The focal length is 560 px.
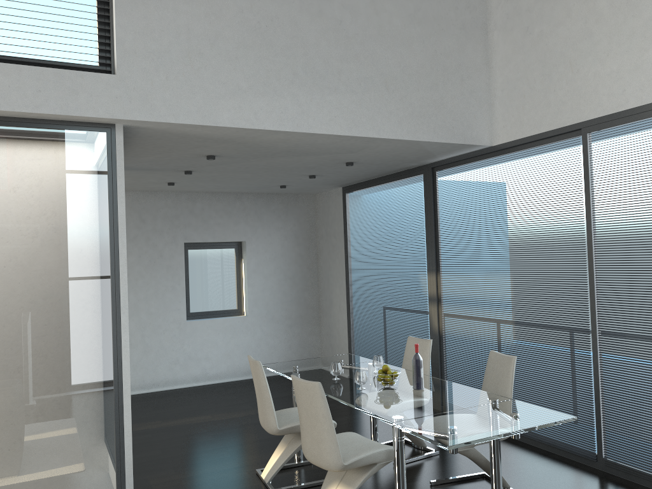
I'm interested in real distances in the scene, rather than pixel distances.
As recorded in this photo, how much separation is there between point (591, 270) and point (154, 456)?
402 centimetres

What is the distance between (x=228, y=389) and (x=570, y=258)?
4.77 m

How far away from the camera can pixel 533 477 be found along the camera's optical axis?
4.24m

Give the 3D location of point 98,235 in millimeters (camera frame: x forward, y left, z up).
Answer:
(3876, 1563, 63)

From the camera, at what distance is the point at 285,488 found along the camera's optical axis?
4.15 m

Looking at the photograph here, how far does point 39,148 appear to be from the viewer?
3734mm

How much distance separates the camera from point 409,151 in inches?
213

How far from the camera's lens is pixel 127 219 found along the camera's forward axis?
7.53 m

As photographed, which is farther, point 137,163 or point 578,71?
point 137,163

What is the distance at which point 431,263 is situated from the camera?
20.3 ft

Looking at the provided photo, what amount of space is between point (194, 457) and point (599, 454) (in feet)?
10.9

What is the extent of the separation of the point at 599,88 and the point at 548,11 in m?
0.89

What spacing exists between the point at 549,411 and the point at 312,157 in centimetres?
321

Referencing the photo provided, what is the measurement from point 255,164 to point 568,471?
394 cm

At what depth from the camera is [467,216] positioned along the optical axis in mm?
5650

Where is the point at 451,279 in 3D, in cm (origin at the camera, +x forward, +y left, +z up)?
(593, -132, -37)

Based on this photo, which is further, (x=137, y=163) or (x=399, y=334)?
(x=399, y=334)

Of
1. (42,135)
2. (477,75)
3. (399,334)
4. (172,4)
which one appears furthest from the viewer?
(399,334)

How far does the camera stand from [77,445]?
3.77m

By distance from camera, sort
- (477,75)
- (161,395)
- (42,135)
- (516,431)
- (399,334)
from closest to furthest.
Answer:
(516,431), (42,135), (477,75), (399,334), (161,395)

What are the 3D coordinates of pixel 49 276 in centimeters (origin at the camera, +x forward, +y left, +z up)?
(373, 182, -21)

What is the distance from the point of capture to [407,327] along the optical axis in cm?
664
